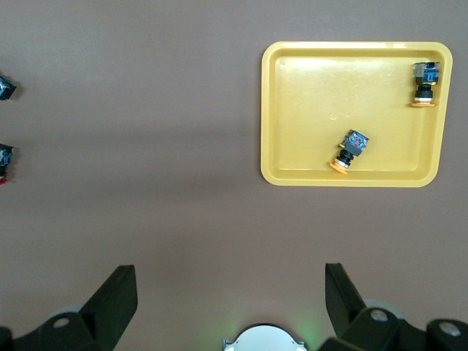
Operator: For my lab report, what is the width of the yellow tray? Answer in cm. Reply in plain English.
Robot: I'd estimate 33 cm.
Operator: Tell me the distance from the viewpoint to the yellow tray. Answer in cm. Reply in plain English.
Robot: Maybe 60 cm.
